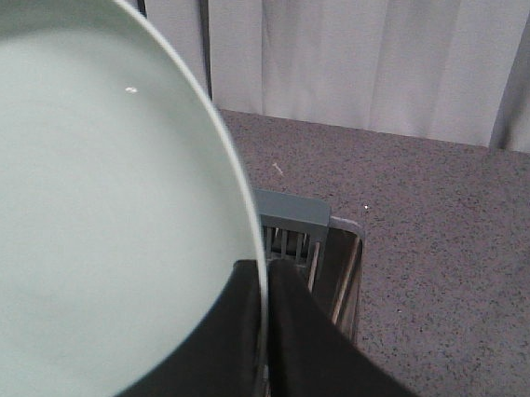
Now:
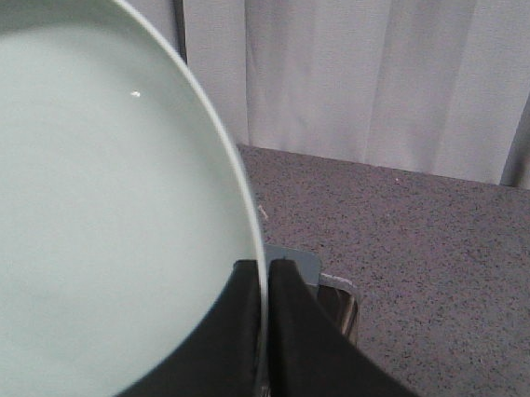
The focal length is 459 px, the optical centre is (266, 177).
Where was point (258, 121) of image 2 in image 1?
[272, 93]
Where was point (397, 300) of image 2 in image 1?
[396, 236]
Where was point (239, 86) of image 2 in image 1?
[256, 60]
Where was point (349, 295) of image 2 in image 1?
[355, 236]
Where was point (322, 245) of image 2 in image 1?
[331, 194]
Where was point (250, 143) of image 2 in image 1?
[263, 112]
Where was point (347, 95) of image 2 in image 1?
[352, 66]
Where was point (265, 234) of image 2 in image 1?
[281, 186]
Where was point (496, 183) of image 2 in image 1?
[486, 144]
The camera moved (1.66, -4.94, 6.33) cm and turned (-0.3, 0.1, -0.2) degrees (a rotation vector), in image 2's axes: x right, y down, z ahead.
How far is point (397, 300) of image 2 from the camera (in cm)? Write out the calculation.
Match in image 1: (396, 236)
Lens distortion: small
With the camera's turn undone = (396, 236) rotated by (0.3, -0.1, 0.2) degrees = (395, 234)
Disparity in y = 234 − 300 = -66 px
Pixels from centre = 234 − 177 = 57 px
Depth = (focal length × move down − pixels from centre × move ahead) / disparity = (459 × (-4.94) − 57 × 6.33) / (-66) = (-2267.46 − 360.81) / (-66) = -2628.27 / (-66) = 39.8 cm
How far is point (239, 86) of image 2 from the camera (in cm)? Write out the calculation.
Match in image 1: (256, 60)
Lens distortion: small
With the camera's turn undone = (256, 60) rotated by (0.3, -0.1, 0.2) degrees = (256, 57)
Disparity in y = 57 − 86 = -29 px
Pixels from centre = 57 − 177 = -120 px
Depth = (focal length × move down − pixels from centre × move ahead) / disparity = (459 × (-4.94) − (-120) × 6.33) / (-29) = (-2267.46 − (-759.6)) / (-29) = -1507.86 / (-29) = 52.0 cm
